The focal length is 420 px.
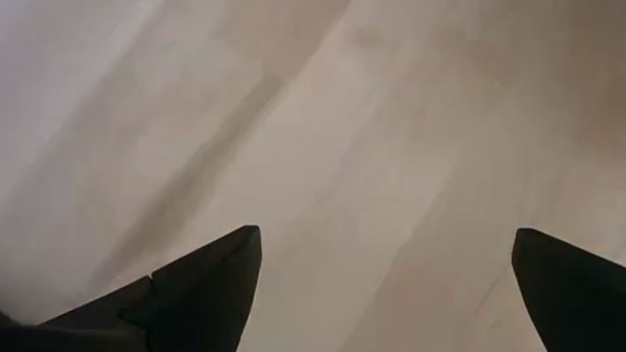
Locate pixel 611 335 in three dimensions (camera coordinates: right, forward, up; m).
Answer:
(0.052, 0.068, -0.028)

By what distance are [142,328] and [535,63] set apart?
0.225 meters

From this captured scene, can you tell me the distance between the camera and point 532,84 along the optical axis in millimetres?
211

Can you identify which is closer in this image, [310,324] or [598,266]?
[598,266]

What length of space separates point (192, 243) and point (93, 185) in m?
0.056

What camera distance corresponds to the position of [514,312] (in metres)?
0.195

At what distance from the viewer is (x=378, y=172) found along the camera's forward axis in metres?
0.206

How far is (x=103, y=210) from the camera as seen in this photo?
207 mm

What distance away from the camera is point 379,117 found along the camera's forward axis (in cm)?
21.0

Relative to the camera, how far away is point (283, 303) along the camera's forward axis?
198 mm

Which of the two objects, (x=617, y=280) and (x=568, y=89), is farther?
(x=568, y=89)

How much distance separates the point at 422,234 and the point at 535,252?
0.110 meters

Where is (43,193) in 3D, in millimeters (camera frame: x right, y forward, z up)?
(-128, 208, -8)

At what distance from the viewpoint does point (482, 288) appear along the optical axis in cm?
19.7

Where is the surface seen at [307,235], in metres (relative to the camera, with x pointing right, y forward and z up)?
(-0.002, 0.203, -0.029)

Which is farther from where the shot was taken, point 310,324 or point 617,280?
point 310,324

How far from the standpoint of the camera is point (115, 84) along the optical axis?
8.49 inches

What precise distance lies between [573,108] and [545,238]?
15.3 centimetres

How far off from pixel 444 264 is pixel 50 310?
7.29 inches

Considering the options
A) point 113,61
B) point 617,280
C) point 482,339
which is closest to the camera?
point 617,280

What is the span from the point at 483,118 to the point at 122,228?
187mm

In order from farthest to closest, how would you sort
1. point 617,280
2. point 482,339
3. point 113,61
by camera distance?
point 113,61 → point 482,339 → point 617,280

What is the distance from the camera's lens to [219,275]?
8.3 centimetres
